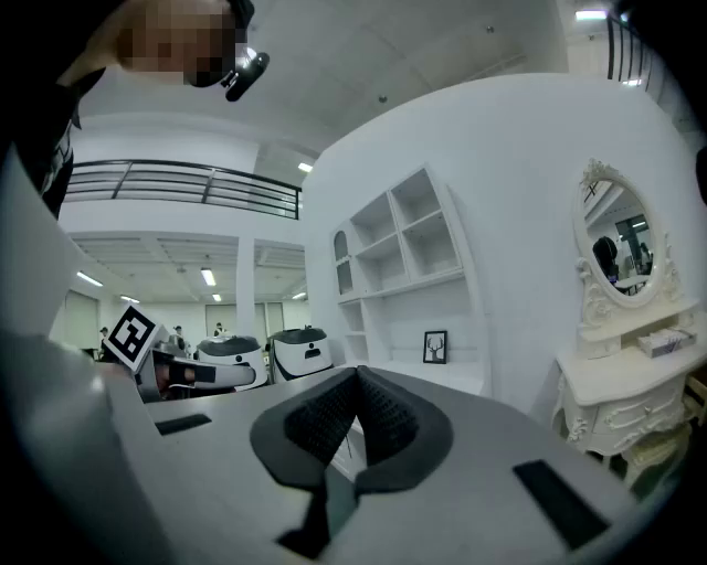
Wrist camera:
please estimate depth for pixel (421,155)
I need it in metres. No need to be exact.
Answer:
The distance from the camera to pixel (421,155) comes out to 1.1 metres.
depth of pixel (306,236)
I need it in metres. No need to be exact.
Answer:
The distance from the camera to pixel (306,236) comes out to 2.6 metres.
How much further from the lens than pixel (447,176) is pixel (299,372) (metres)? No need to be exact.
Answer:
The offset in depth of pixel (299,372) relative to pixel (447,176) is 0.5 metres.
